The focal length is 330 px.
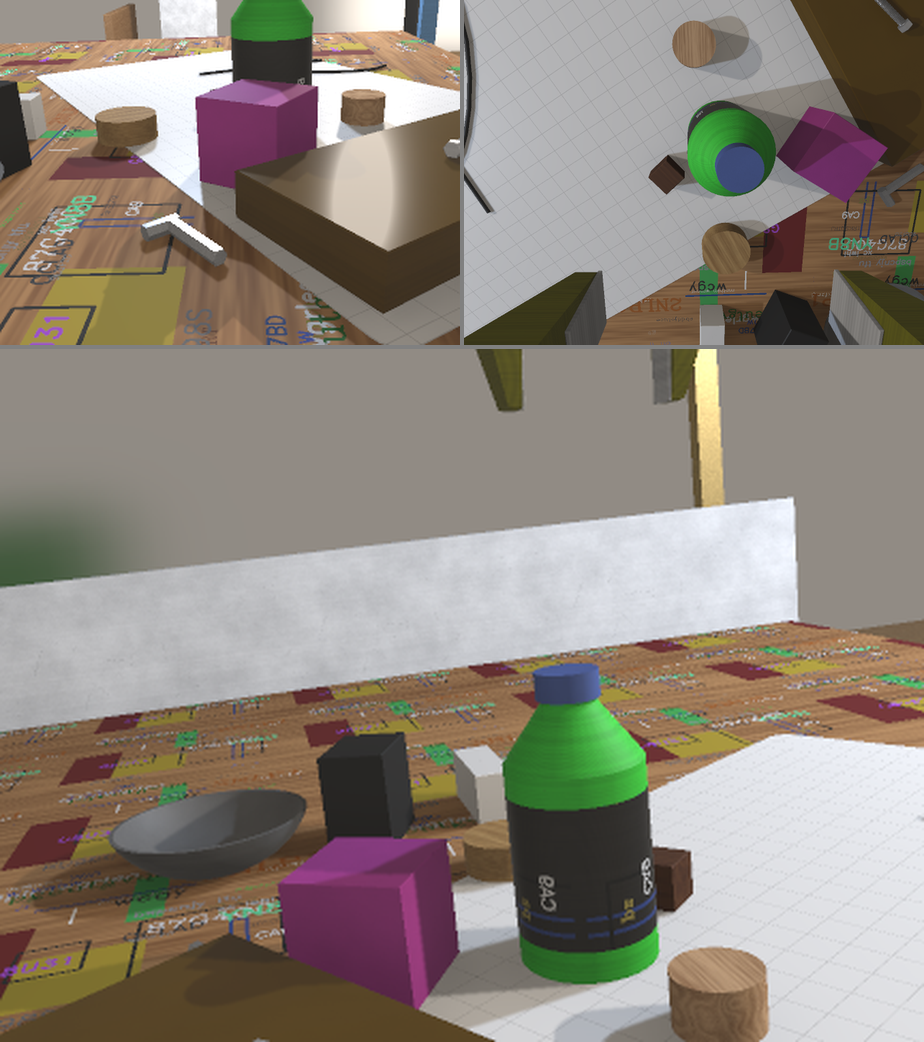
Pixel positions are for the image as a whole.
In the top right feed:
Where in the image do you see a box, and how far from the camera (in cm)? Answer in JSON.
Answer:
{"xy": [901, 68], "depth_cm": 29.3}

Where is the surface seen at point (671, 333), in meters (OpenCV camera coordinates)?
(-0.028, 0.198, 0.407)

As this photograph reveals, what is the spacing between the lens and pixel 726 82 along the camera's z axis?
0.324 meters

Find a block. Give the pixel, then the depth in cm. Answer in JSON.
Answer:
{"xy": [667, 175], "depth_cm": 32.3}

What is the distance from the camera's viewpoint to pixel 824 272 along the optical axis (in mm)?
387

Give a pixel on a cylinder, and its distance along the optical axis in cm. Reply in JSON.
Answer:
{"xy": [694, 44], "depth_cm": 29.1}

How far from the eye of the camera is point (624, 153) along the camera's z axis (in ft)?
1.122

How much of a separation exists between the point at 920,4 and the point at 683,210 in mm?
289

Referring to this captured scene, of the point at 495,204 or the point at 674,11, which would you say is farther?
the point at 495,204

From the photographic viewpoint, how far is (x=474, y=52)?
31.3cm

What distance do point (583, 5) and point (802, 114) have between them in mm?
232

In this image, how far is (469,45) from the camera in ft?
1.020

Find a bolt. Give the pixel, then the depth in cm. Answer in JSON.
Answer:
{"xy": [895, 16], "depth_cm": 27.4}

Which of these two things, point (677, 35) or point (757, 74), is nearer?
point (677, 35)

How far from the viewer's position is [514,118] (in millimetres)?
330

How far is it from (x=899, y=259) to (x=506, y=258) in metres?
0.451

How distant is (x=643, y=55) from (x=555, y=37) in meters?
0.083

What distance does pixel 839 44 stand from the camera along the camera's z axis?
0.940ft

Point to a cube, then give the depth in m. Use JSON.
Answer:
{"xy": [830, 152], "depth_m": 0.284}

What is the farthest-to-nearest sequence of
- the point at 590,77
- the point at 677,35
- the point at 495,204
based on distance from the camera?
1. the point at 495,204
2. the point at 590,77
3. the point at 677,35

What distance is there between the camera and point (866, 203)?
36.3cm

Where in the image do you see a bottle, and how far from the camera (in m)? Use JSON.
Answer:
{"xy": [729, 149], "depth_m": 0.202}

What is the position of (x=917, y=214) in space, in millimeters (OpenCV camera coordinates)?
(253, 47, 368)
